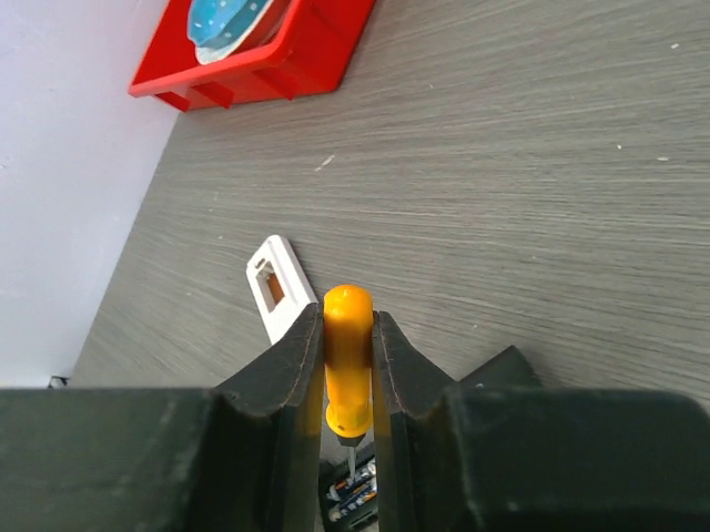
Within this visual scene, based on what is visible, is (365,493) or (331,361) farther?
(365,493)

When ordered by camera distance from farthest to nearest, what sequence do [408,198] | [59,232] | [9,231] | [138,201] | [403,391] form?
1. [138,201]
2. [59,232]
3. [9,231]
4. [408,198]
5. [403,391]

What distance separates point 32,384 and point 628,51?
860 millimetres

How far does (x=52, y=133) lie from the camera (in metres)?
0.643

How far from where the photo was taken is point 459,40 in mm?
325

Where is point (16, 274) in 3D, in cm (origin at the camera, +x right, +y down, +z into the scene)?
(-51.0, 1.3, 64.4)

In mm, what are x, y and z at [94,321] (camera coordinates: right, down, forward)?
(-396, 86, 652)

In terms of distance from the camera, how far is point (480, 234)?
26.1cm

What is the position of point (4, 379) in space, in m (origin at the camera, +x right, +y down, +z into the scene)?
(-0.539, 0.175, 0.659)

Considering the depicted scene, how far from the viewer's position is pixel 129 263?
63.2 centimetres

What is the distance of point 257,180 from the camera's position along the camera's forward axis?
18.03 inches

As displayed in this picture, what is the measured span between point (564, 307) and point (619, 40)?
6.13 inches

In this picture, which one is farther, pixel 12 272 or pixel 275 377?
pixel 12 272

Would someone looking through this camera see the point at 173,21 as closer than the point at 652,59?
No

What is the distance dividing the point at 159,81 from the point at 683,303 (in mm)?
581

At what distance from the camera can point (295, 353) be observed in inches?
3.88

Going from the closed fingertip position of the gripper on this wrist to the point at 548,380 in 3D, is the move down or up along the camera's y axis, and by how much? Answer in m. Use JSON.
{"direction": "down", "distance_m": 0.038}

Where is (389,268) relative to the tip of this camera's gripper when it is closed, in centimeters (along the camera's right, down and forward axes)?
(2.6, -1.6, 15.0)

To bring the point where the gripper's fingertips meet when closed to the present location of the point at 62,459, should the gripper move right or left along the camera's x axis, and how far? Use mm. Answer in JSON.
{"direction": "left", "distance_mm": 18}

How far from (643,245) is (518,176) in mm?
80

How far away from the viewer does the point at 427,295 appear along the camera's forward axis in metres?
0.271

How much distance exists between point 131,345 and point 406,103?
44.0 centimetres

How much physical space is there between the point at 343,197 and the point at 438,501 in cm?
32.6

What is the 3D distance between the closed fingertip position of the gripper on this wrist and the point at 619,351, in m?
0.131

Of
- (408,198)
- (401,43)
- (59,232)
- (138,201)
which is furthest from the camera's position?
(138,201)

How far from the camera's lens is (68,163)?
662mm

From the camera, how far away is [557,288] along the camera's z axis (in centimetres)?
22.1
